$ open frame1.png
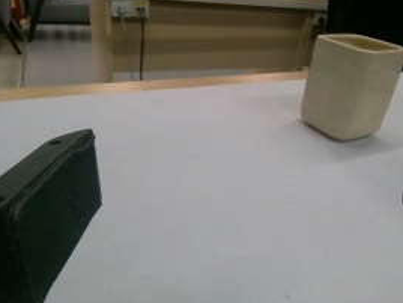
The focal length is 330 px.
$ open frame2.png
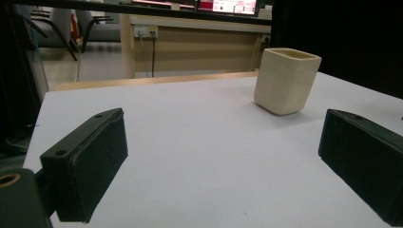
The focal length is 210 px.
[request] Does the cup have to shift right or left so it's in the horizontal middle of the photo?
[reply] left
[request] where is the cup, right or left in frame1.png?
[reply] right
